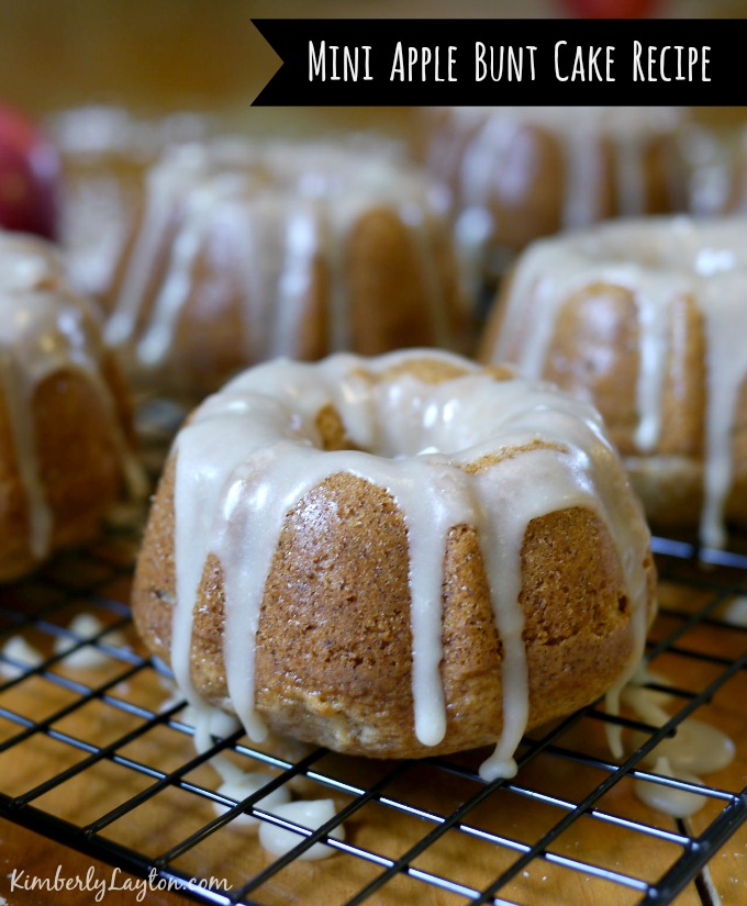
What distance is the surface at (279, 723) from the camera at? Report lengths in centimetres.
Approximately 35.5 cm.
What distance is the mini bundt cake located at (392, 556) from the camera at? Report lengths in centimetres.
Approximately 34.7 cm.
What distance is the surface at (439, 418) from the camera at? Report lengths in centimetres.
Approximately 39.6 cm.
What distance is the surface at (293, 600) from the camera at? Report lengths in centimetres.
Approximately 35.0 cm.
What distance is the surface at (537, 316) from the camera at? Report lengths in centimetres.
Approximately 47.3 cm.
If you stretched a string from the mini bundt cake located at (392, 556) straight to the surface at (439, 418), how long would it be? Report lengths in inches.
I'd say 2.3 in.
